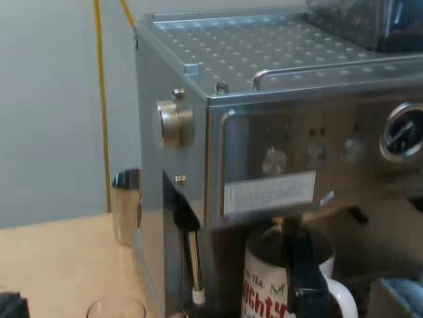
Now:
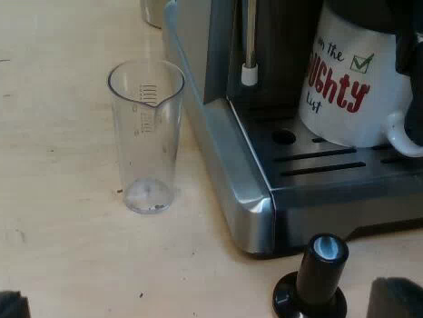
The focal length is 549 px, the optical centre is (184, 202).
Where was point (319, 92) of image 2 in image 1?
[252, 308]
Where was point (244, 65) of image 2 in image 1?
[194, 289]
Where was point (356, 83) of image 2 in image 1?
[277, 302]
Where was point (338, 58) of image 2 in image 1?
[260, 285]
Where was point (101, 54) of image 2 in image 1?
[81, 273]
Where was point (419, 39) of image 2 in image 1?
[297, 293]
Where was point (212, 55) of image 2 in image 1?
[169, 282]
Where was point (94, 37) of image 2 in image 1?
[76, 259]
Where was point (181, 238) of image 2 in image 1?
out of view
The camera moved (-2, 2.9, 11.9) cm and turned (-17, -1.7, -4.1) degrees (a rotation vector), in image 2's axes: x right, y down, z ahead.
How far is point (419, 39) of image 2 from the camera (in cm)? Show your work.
In image 1: (297, 293)
Lens distortion: small
Corrected for the turn = (297, 293) rotated by (17, 1.7, 4.1) degrees = (312, 138)
Shift in x = 312 - 419 = -107 px
Pixels from centre = 312 - 184 = 128 px
Depth = (focal length × move right - pixels from centre × move ahead) / shift = (549 × (-2) - 128 × 11.9) / (-107) = (-1098 - 1523.2) / (-107) = -2621.2 / (-107) = 24.5 cm
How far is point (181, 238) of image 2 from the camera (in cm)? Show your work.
In image 1: out of view, so can't triangulate
Depth by eye ≈ 42.2 cm
